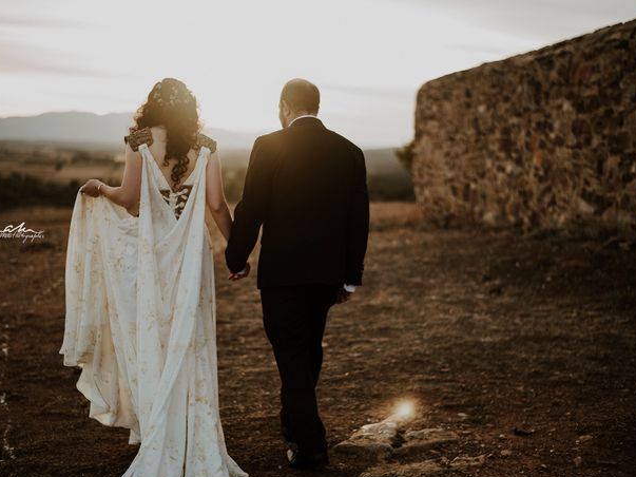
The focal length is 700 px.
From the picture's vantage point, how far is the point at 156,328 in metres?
3.63

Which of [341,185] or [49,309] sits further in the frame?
[49,309]

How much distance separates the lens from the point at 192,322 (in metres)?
3.60

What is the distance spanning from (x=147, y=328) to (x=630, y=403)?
3.22 m

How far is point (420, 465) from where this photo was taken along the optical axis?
376 cm

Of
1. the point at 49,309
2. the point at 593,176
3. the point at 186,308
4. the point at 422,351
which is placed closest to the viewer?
the point at 186,308

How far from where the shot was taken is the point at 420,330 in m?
7.01

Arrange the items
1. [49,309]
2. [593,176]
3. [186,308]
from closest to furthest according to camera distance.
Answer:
[186,308], [49,309], [593,176]

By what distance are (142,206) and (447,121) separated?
37.2 feet

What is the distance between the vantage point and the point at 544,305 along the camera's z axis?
756 centimetres

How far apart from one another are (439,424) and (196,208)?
2.15 m

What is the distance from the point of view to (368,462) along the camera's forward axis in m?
3.90

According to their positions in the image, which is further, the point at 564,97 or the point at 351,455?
the point at 564,97

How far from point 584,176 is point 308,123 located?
6.97 metres

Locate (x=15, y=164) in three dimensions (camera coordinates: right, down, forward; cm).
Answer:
(-1172, -288, 2705)

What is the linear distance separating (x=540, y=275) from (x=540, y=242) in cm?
175

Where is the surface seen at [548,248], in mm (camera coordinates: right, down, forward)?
(3198, 139, 9733)

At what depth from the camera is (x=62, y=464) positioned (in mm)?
3883

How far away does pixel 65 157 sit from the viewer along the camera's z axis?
38.5 m

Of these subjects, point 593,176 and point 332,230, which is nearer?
point 332,230

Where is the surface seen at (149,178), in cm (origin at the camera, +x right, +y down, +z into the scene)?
(-89, -31, 370)

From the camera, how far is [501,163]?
39.9ft

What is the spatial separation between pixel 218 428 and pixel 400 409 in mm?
1632
